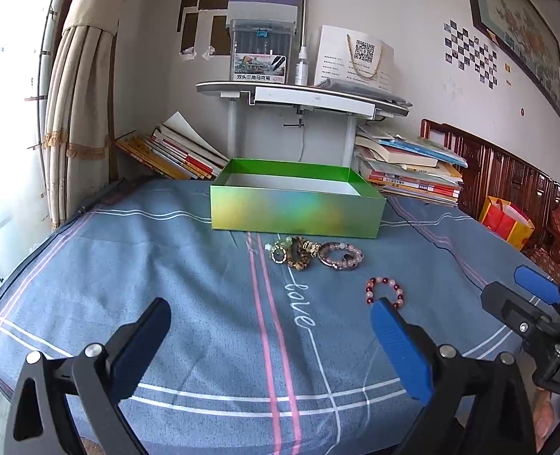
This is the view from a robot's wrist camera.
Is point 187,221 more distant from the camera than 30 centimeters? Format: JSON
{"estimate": true}
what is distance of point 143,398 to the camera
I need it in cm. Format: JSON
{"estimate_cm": 13.3}
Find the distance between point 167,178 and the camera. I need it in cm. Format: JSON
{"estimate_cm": 58.2}
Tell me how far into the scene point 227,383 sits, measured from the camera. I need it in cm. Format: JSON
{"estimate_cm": 16.1}
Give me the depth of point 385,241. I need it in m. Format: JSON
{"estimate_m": 0.397}
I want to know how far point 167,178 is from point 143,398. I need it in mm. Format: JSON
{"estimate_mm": 551}
